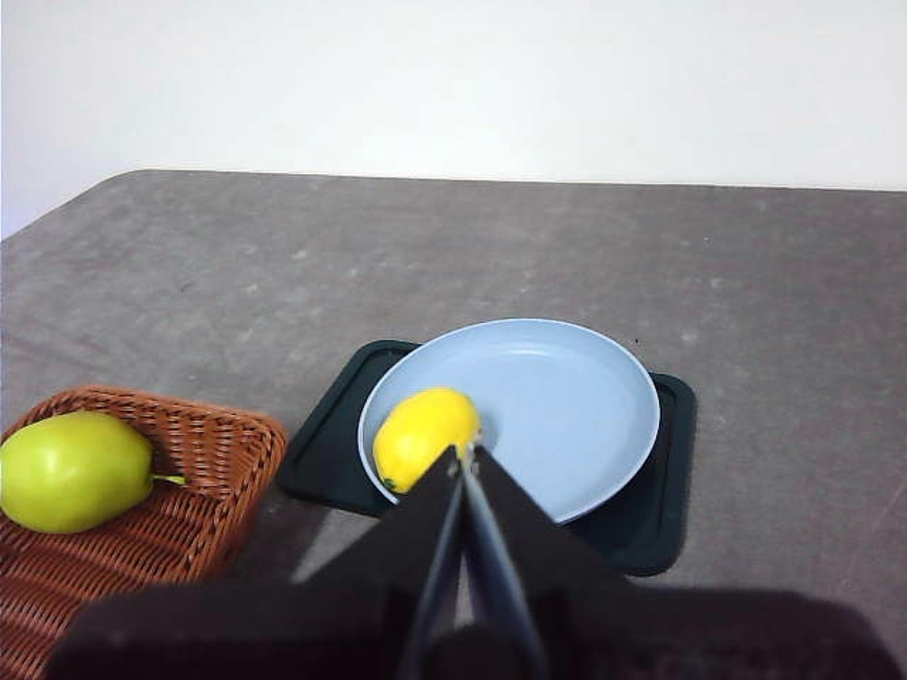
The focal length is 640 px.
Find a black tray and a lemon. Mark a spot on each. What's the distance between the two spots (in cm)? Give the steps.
Black tray: pixel (634, 530), depth ≈ 37.3 cm
Lemon: pixel (435, 418), depth ≈ 39.0 cm
Gap across the image ≈ 13.2 cm
Depth gap = 39.0 − 37.3 = 1.7 cm
Distance = √(gap across the image² + depth gap²) = √(13.2² + 1.7²) = 13.3 cm
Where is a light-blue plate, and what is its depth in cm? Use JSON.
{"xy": [564, 400], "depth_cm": 45.1}
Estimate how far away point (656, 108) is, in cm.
68.3
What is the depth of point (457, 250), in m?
0.668
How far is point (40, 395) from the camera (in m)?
0.560
